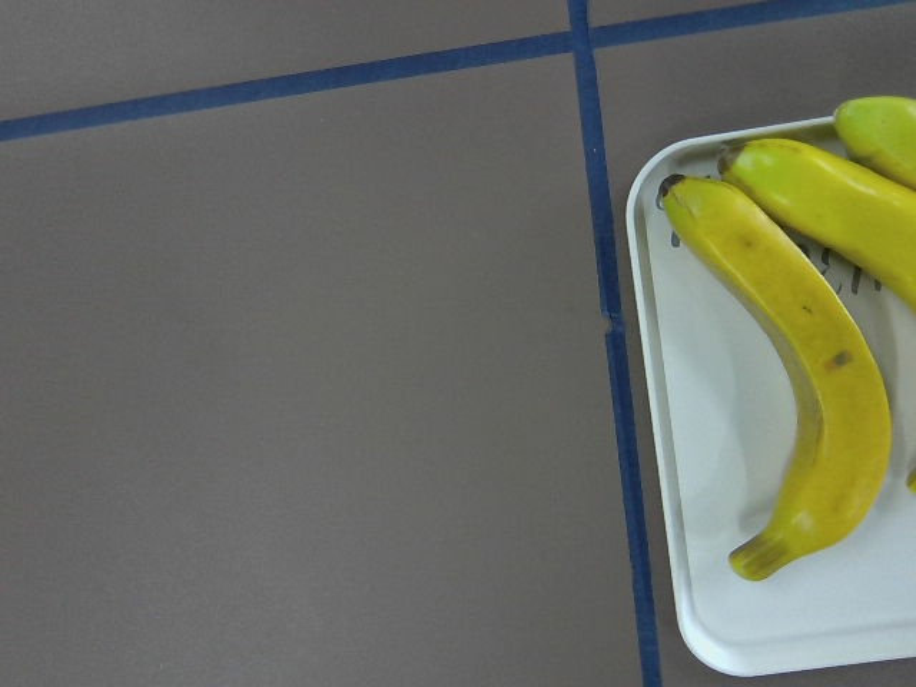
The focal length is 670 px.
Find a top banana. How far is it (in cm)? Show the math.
Location: (876, 128)
Opposite edges: (875, 96), (875, 169)
Span in pixels = 169 - 96 = 73 px
Physical span ≈ 3.1 cm
Distance from the camera = focal length * physical span / span in pixels = 670 * 3.1 / 73 = 28.5 cm
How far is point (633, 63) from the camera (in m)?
0.32
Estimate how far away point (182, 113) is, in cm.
33.0
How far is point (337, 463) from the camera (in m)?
0.35
